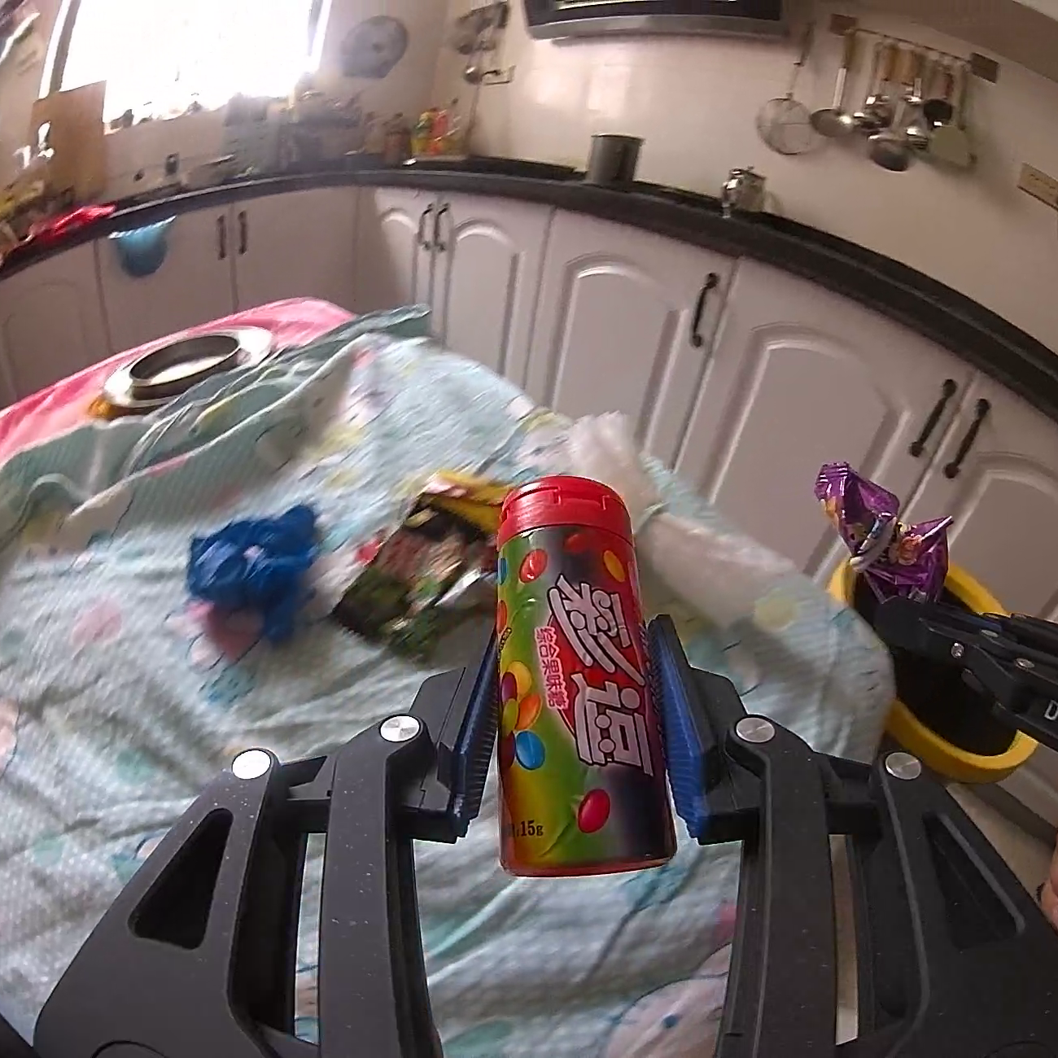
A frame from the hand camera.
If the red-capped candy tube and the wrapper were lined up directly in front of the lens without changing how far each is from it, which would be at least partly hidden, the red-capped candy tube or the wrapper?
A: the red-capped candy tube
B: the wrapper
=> B
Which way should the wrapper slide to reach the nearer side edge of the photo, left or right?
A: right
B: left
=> A
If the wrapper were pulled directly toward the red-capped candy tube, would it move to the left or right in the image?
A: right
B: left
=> B
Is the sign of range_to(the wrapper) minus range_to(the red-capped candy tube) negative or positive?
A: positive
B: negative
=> A
